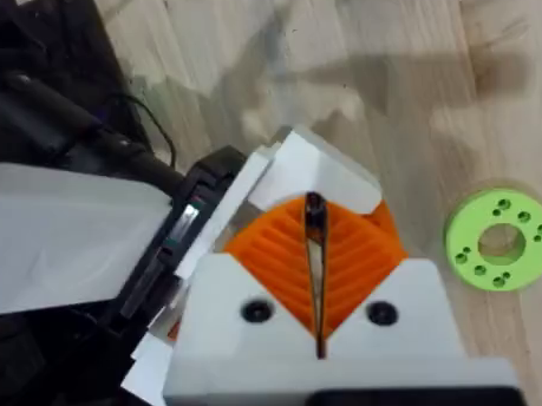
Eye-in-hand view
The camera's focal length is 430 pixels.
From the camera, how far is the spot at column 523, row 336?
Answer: 15 in.
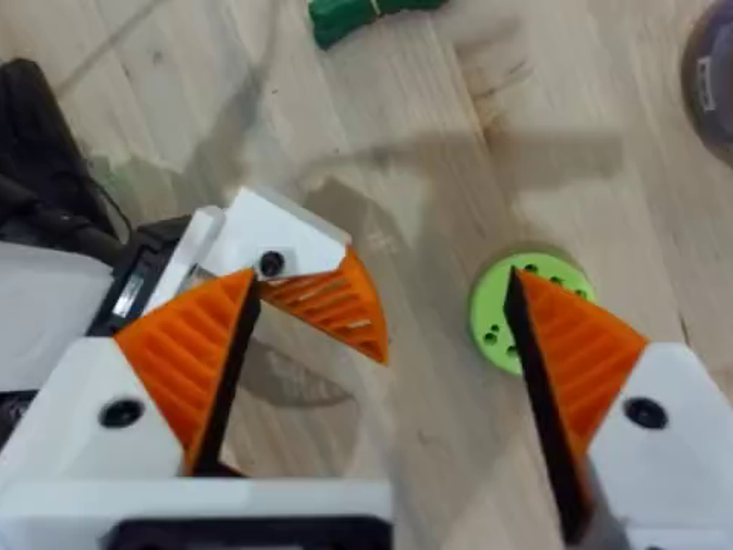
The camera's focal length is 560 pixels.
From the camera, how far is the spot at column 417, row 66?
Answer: 15 in.
